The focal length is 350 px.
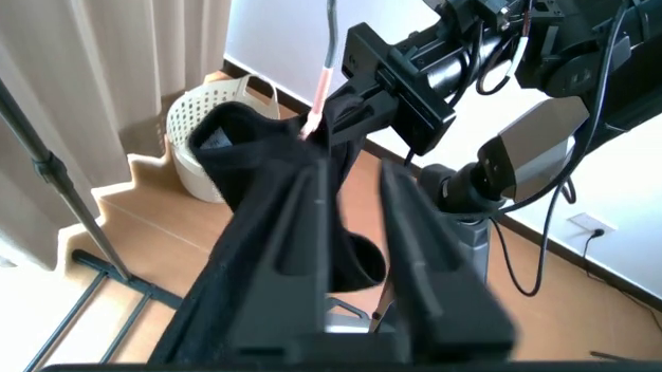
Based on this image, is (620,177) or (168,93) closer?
(168,93)

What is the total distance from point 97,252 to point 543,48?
135.6cm

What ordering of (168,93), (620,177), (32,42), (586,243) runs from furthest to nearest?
(586,243), (620,177), (168,93), (32,42)

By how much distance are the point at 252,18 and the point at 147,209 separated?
3.014ft

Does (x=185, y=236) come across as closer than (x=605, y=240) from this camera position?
Yes

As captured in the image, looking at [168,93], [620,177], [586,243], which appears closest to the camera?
[168,93]

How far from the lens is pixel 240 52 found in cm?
161.6

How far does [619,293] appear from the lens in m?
1.96

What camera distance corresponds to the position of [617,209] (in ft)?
5.21

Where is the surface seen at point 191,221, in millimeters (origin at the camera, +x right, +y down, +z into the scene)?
(-541, 138, 1327)

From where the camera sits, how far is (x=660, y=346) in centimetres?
186.5

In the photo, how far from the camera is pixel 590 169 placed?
148.3cm

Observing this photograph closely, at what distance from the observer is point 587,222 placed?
1.70 metres

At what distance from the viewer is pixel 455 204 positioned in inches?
22.01

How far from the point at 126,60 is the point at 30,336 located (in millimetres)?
868

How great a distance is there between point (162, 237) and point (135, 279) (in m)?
0.17

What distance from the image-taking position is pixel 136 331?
3.605 feet

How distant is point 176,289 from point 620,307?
228.8 cm

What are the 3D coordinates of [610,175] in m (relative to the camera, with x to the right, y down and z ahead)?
(1.204, -0.043, 1.473)

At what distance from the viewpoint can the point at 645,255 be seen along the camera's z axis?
174.2cm

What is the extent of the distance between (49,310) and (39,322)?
0.04 m

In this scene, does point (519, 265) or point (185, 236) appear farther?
point (519, 265)

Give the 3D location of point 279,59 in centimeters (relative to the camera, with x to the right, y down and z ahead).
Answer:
(-24.2, -59.5, 161.0)
